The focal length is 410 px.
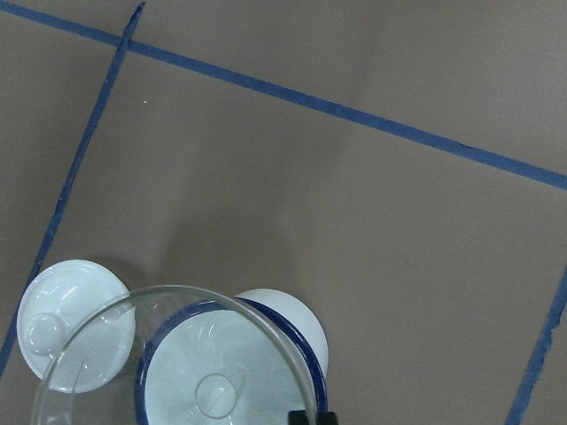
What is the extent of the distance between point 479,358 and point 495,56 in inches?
8.73

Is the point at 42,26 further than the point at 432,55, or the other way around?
the point at 42,26

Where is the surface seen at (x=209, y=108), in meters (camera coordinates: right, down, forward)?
(-0.062, -0.089, 0.343)

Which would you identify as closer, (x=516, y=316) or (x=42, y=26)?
(x=516, y=316)

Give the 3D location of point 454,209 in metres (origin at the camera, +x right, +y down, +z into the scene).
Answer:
(0.125, -0.004, 0.304)

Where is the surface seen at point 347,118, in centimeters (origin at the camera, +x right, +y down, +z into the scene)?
(5.0, -7.6, 32.2)

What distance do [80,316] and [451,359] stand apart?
28.5 centimetres

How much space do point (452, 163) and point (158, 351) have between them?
238mm

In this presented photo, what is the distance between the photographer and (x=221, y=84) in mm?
343

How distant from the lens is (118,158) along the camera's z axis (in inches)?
14.01

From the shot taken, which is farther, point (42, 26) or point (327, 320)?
point (42, 26)

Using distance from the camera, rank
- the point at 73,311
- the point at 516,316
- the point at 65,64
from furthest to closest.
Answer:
1. the point at 65,64
2. the point at 73,311
3. the point at 516,316

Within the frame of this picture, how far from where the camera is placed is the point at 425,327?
30.3cm

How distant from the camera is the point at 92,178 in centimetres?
35.9

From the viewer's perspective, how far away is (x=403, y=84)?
0.316 m

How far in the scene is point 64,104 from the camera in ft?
1.213

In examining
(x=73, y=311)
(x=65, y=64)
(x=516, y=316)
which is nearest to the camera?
(x=516, y=316)

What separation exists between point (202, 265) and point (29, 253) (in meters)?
0.164

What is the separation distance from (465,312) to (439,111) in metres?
0.150

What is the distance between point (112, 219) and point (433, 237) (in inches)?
10.32

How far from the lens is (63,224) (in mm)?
362

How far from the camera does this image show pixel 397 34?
1.049 feet

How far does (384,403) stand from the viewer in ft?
1.000
